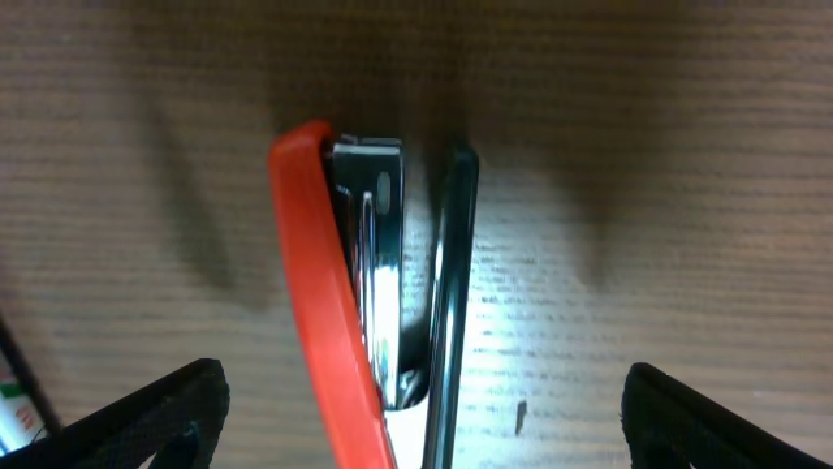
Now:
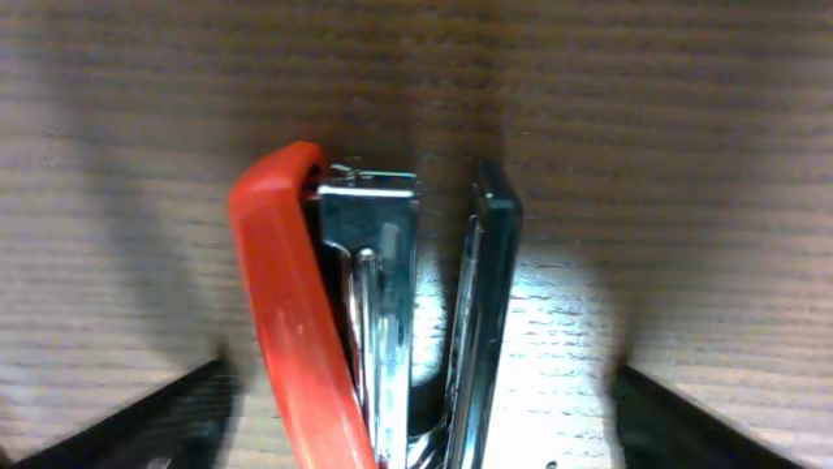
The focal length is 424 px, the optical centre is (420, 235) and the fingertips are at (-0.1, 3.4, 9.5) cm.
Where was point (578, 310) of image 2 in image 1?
[534, 259]
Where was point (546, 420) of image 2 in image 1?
[515, 361]
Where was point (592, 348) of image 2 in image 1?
[548, 293]
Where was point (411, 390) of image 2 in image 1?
[401, 336]
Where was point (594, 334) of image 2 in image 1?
[548, 280]
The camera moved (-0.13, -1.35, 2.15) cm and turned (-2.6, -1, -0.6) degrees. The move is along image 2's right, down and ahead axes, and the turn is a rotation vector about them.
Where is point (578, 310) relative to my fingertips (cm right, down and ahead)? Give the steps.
Match in image 1: (534, 259)
Lens distortion: small
Corrected for the turn = (534, 259) rotated by (2.6, 1, 0.6) degrees = (542, 241)
Parallax in y = 241 - 310 = -69 px
Pixels from centre = 241 - 235 = 6 px
Depth = (focal length × move down - pixels from centre × move ahead) / parallax = (424 × (-1.35) - 6 × 2.15) / (-69) = (-572.4 - 12.9) / (-69) = -585.3 / (-69) = 8.5 cm
Right of the camera = (x - centre x) × depth / focal length = (578 - 420) × 8.5 / 424 = 3.2 cm
Down from the camera = (y - centre y) × depth / focal length = (310 - 235) × 8.5 / 424 = 1.5 cm
Offset = (right, down, depth) - fingertips = (3.2, 1.5, 8.5) - (-0.1, 3.4, 9.5) = (3.3, -1.9, -1.0) cm
If I closed now, would that point be between the fingertips? no
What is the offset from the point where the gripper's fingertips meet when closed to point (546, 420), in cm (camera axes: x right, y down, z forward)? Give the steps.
Match in image 1: (515, 361)
Lens distortion: small
Corrected for the turn = (515, 361) rotated by (2.6, 1, 0.6) degrees = (520, 342)
Parallax in y = 342 - 420 = -78 px
Pixels from centre = 342 - 235 = 107 px
Depth = (focal length × move down - pixels from centre × move ahead) / parallax = (424 × (-1.35) - 107 × 2.15) / (-78) = (-572.4 - 230.05) / (-78) = -802.45 / (-78) = 10.3 cm
Right of the camera = (x - centre x) × depth / focal length = (546 - 420) × 10.3 / 424 = 3.1 cm
Down from the camera = (y - centre y) × depth / focal length = (420 - 235) × 10.3 / 424 = 4.5 cm
Offset = (right, down, depth) - fingertips = (3.1, 4.5, 10.3) - (-0.1, 3.4, 9.5) = (3.2, 1.1, 0.8) cm
If I closed now, would that point be between the fingertips? maybe
